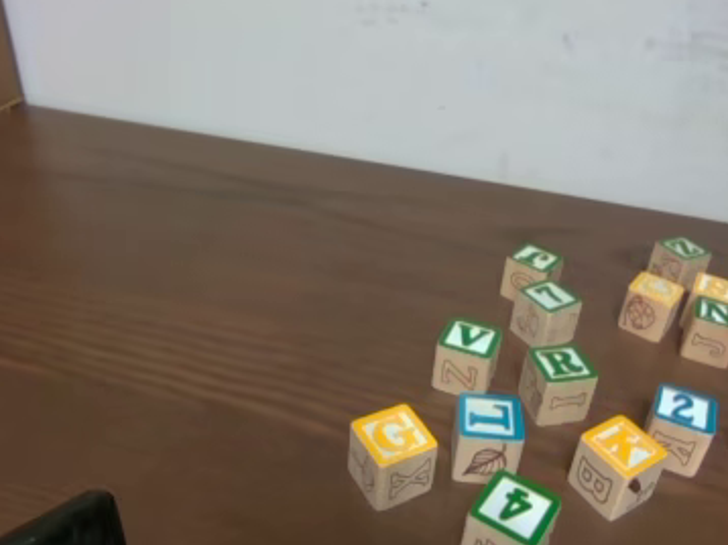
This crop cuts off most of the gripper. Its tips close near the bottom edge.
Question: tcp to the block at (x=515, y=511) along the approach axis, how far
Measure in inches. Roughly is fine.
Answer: 5 in

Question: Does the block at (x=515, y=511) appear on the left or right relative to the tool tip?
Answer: Right

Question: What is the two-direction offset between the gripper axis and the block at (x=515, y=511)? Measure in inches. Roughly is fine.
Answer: Right: 1 in, down: 5 in

